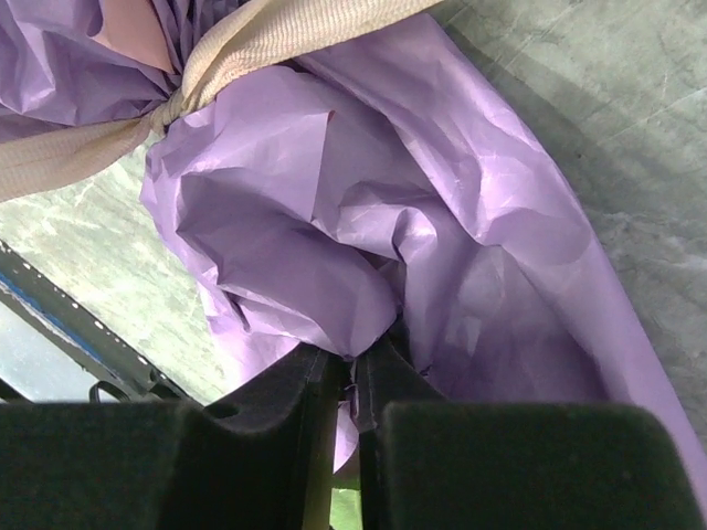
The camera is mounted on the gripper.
- How far do I shift left or right to line up with the purple paper located at (357, 195)? Report lengths in cm. Just the number. Count right as positive.
= 0.4
- How far apart are the jaw tips and the cream ribbon? Report lengths in cm. Just the number.
= 8.7
